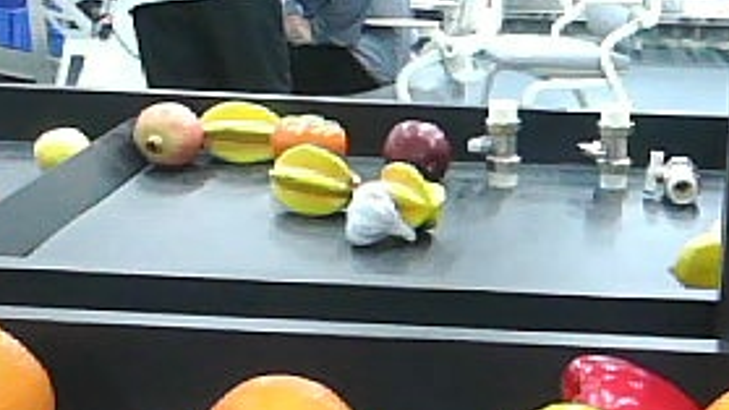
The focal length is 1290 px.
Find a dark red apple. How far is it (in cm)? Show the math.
Location: (416, 144)
Opposite edges: (391, 132), (450, 160)
Size in pixels = √((450 − 391)² + (160 − 132)²) = 65 px
Real size ≈ 7.3 cm
Distance = focal length × real size ÷ size in pixels = 1290 × 7.3 ÷ 65 = 144.9 cm
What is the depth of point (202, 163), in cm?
155.9
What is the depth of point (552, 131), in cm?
159.2
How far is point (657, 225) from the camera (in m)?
1.367
